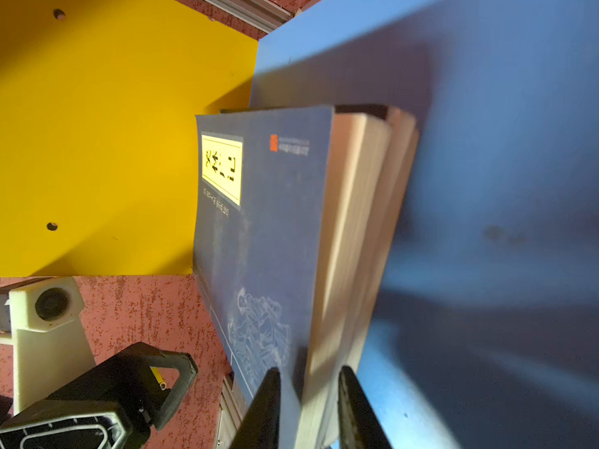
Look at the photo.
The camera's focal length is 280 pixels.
<question>Adding atmospheric haze in post, where far objects fade toward gray, which of the yellow label at (223,152) or the book at (305,172) would keep more of its original color? Return JSON.</question>
<answer>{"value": "the book"}</answer>
<question>Would `dist(the yellow label at (223,152)) < dist(the book at (305,172))` evaluate to true, with dist measured from the camera? Return JSON.</question>
<answer>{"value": "no"}</answer>
